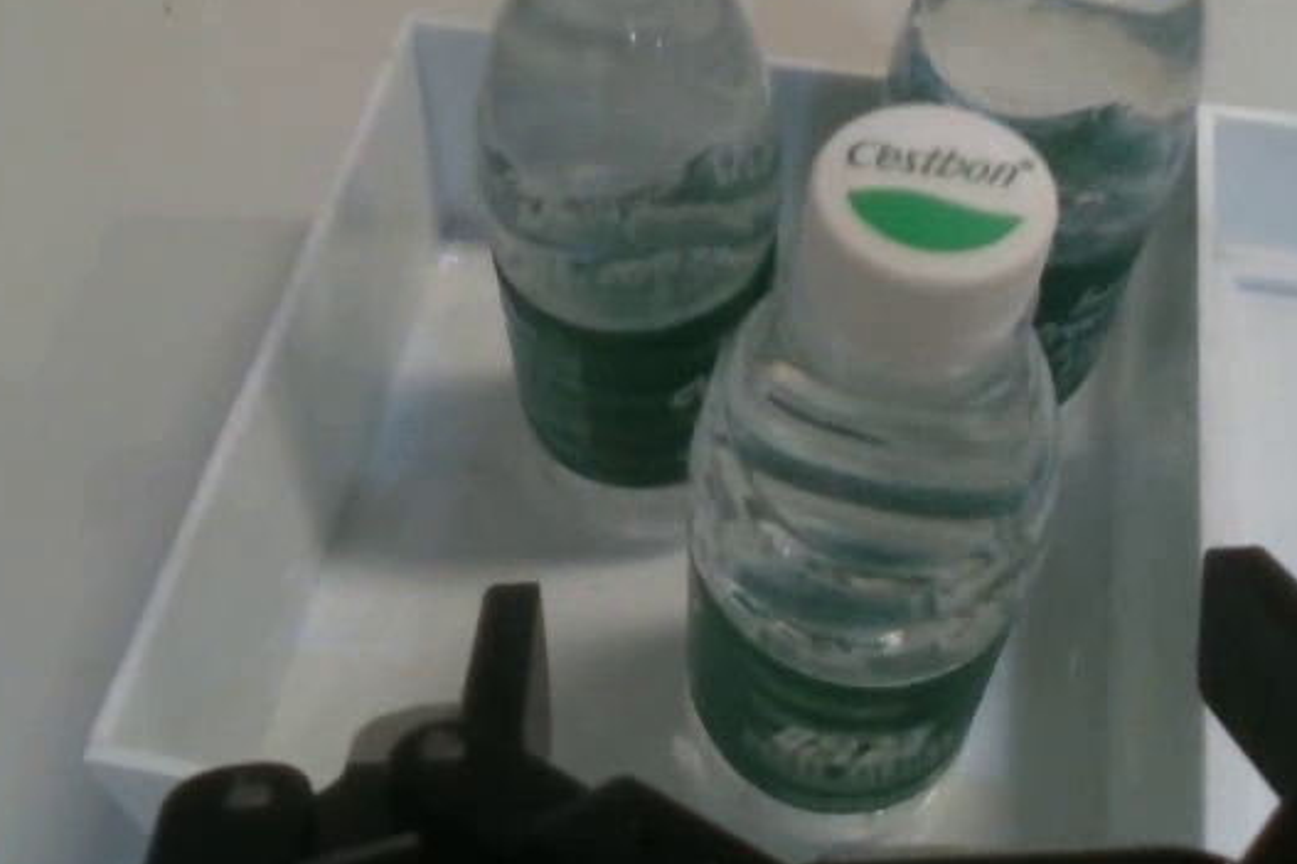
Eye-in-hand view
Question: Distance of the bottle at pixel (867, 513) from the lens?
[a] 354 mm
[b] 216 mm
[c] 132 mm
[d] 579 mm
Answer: [b] 216 mm

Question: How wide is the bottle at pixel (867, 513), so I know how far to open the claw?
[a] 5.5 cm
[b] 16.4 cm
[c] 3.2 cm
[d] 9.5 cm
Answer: [a] 5.5 cm

